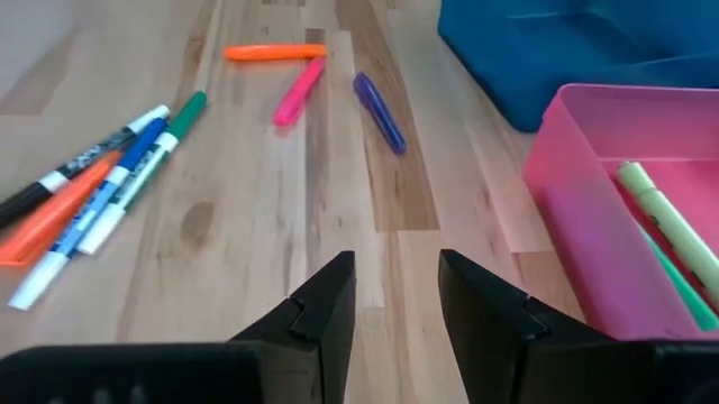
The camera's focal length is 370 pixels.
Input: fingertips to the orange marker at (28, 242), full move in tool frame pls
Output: Left: 7.5 in, down: 1.3 in and forward: 3.0 in
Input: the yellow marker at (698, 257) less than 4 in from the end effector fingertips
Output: No
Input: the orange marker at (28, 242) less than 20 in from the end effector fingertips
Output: Yes
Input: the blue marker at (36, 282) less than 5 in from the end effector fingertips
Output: No
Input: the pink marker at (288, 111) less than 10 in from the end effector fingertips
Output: Yes
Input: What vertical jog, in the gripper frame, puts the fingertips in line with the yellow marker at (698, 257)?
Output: Down: 2.4 in
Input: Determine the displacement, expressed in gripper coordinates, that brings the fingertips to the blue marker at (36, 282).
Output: Left: 7.0 in, down: 1.8 in and forward: 2.4 in
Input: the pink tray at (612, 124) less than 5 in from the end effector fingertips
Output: No
